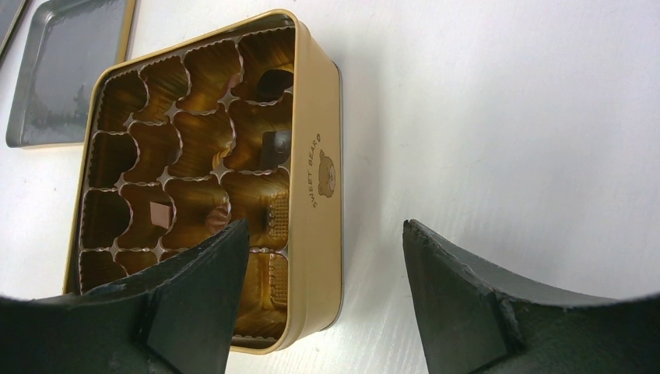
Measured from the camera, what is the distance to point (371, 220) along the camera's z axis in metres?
0.21

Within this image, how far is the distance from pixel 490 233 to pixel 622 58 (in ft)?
0.36

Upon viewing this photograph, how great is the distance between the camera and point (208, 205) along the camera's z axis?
227mm

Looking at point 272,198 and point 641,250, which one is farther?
point 272,198

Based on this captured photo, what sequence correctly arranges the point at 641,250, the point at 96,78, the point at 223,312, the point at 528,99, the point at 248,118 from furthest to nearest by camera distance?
the point at 96,78 → the point at 248,118 → the point at 528,99 → the point at 641,250 → the point at 223,312

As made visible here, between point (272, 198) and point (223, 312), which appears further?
point (272, 198)

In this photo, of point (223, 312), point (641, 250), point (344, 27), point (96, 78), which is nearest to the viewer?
point (223, 312)

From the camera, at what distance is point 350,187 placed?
220 millimetres

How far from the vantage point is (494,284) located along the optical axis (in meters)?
0.08

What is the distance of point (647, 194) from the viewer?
15.7cm

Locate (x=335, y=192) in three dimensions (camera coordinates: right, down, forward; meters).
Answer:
(0.004, 0.002, 0.215)

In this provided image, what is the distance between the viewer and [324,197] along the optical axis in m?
0.20

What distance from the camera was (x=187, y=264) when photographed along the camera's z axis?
9.1 cm

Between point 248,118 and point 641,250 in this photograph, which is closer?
point 641,250

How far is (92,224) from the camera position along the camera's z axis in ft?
0.81

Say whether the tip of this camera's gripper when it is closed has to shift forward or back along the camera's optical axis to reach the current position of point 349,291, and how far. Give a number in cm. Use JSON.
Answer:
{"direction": "forward", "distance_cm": 5.8}

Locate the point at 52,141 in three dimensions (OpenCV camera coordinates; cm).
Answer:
(-30.5, -5.2, 36.8)

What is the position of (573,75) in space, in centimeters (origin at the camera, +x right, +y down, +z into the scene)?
(13.1, -6.0, 17.8)

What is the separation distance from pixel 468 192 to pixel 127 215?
0.794 ft

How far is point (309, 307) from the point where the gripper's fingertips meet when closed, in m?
0.05

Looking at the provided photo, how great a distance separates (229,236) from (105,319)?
2.58 inches

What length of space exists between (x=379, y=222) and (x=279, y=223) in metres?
0.07

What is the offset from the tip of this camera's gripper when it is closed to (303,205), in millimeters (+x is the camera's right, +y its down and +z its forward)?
(-12, -8, 31)

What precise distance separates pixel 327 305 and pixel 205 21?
0.27 metres

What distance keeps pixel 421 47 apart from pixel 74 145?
0.36 meters

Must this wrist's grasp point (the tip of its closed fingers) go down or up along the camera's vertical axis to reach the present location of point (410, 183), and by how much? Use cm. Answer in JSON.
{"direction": "up", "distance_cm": 2.0}

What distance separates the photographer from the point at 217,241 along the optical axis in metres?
0.11
